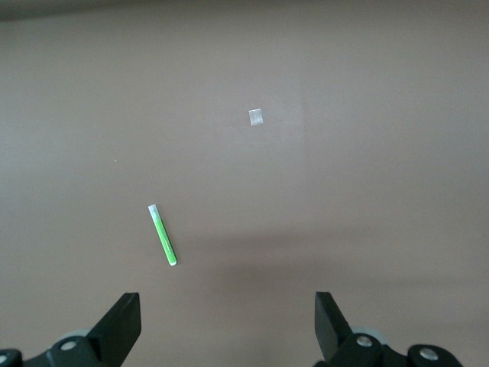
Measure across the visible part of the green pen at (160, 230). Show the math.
Actual size ≈ 13.3 cm
Endpoints: (151, 205), (174, 265)
Size in pixels = sqrt((174 - 151)^2 + (265 - 205)^2) = 64 px
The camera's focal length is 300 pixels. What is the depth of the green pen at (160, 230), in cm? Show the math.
Distance = focal length * actual size / size in pixels = 300 * 13.3 / 64 = 62.3 cm
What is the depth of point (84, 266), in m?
0.64
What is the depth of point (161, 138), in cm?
60.2
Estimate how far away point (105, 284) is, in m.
0.64
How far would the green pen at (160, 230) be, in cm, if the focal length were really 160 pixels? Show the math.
Distance = focal length * actual size / size in pixels = 160 * 13.3 / 64 = 33.2 cm
